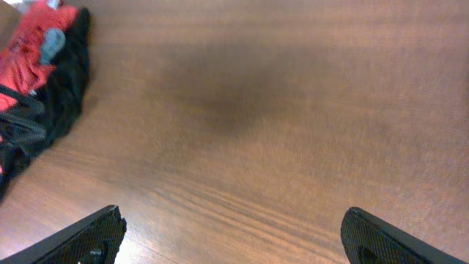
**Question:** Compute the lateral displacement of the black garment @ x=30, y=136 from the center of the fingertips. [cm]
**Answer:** 22.7 centimetres left

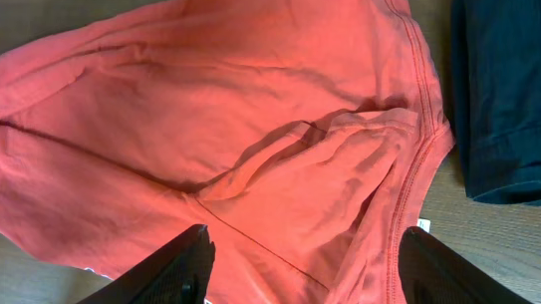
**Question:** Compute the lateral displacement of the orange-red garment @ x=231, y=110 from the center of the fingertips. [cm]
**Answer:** 7.8 centimetres left

